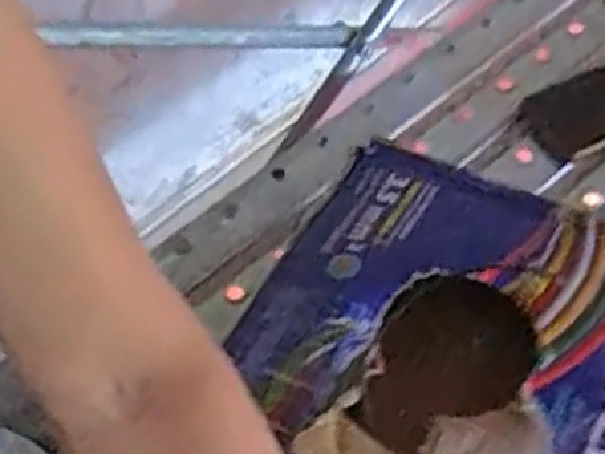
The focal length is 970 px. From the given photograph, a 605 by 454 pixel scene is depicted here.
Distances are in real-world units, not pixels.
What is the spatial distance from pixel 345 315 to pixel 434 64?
13.90 inches

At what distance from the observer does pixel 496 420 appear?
1.887ft

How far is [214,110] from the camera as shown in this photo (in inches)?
47.00

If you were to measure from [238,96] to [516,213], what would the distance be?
608 millimetres

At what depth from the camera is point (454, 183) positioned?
0.693m

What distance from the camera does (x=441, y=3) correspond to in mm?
1434

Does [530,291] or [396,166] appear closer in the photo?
[530,291]

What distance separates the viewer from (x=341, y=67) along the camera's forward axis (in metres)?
0.901

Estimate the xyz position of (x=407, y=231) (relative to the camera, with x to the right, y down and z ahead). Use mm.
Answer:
(74, 3, 676)

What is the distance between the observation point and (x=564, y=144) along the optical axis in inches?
32.06

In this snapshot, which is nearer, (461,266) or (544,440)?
(544,440)

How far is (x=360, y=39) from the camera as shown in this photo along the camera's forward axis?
2.953ft

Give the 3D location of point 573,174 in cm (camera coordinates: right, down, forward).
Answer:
(22.4, -4.3, 79.9)

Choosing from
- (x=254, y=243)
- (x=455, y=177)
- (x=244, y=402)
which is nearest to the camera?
(x=244, y=402)

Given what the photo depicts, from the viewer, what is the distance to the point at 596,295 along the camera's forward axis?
24.42 inches

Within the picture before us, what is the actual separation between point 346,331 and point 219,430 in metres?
0.208

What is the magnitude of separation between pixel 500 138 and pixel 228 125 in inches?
18.62

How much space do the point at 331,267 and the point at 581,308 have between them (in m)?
0.167

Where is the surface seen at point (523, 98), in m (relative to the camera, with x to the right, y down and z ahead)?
(0.193, -0.111, 0.846)

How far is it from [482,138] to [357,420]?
1.132ft

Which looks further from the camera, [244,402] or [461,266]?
[461,266]

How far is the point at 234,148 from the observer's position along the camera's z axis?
4.107 ft

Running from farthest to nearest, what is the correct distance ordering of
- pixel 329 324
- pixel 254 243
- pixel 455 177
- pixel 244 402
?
1. pixel 254 243
2. pixel 455 177
3. pixel 329 324
4. pixel 244 402
